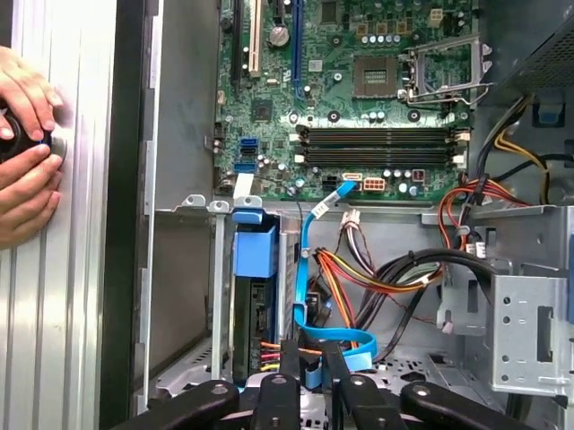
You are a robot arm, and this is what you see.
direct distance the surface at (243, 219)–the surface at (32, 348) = 37.4 cm
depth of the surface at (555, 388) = 17.9 cm
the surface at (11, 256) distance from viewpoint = 42.1 cm
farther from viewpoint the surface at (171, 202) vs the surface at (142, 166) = The surface at (171, 202)
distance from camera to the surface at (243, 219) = 20.7 cm
